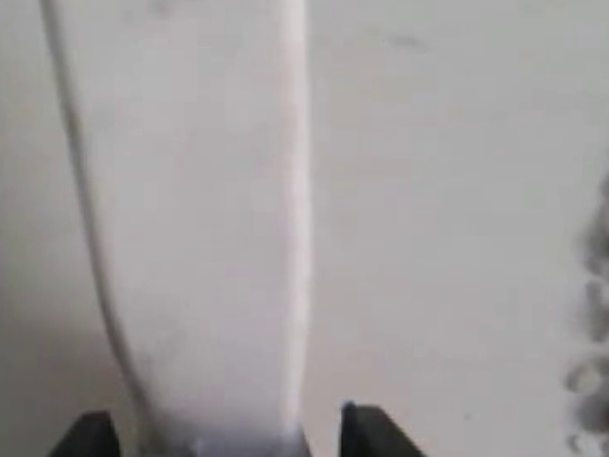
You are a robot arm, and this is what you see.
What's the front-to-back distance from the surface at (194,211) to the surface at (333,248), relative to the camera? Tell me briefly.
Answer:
Something like 2.2cm.
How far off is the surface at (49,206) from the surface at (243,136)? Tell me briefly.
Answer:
Best guess: 3.9cm.
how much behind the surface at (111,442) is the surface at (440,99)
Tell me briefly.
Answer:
2.2cm farther.
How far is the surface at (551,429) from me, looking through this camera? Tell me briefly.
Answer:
About 14.2cm.
